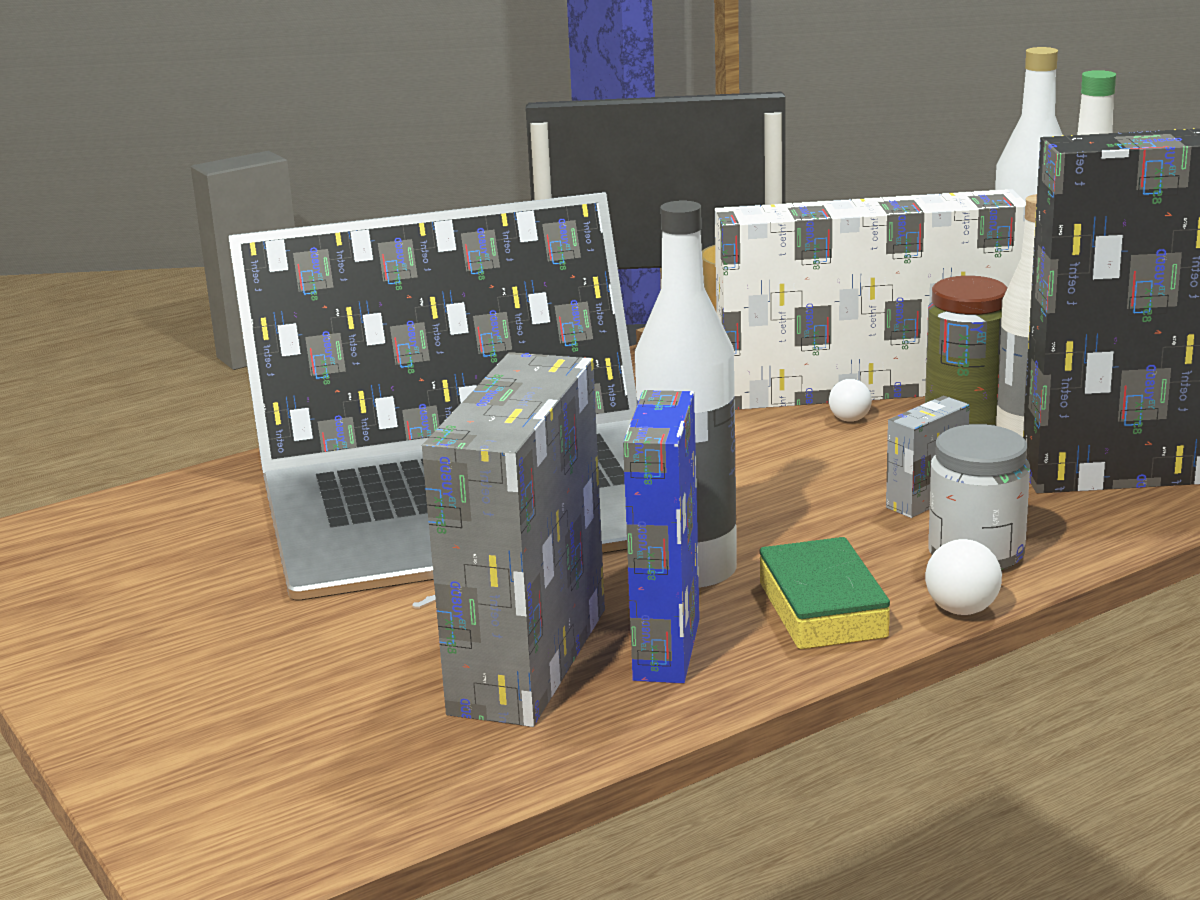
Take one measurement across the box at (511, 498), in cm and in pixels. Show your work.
Real size: about 26.6 cm
Opposite edges: (505, 356), (522, 725)
Apparent size = sqrt((522 - 505)^2 + (725 - 356)^2) = 369 px
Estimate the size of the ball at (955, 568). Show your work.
Real size: about 5.6 cm
Opposite edges: (936, 550), (990, 603)
Apparent size = sqrt((990 - 936)^2 + (603 - 550)^2) = 76 px
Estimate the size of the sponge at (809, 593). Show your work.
Real size: about 8.3 cm
Opposite edges: (770, 599), (878, 584)
Apparent size = sqrt((878 - 770)^2 + (599 - 584)^2) = 109 px
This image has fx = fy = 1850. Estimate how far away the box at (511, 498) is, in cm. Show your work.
Distance from the camera = focal length * real size / apparent size = 1850 * 26.6 / 369 = 133.4 cm
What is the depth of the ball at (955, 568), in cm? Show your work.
Distance from the camera = focal length * real size / apparent size = 1850 * 5.6 / 76 = 136.3 cm
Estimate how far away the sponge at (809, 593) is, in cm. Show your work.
Distance from the camera = focal length * real size / apparent size = 1850 * 8.3 / 109 = 140.9 cm
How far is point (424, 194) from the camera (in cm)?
493.4
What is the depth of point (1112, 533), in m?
1.515
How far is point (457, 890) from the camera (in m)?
2.507
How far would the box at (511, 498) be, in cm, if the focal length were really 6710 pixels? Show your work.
Distance from the camera = focal length * real size / apparent size = 6710 * 26.6 / 369 = 483.7 cm
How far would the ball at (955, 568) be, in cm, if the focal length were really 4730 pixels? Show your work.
Distance from the camera = focal length * real size / apparent size = 4730 * 5.6 / 76 = 348.5 cm
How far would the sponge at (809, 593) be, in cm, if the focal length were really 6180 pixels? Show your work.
Distance from the camera = focal length * real size / apparent size = 6180 * 8.3 / 109 = 470.6 cm
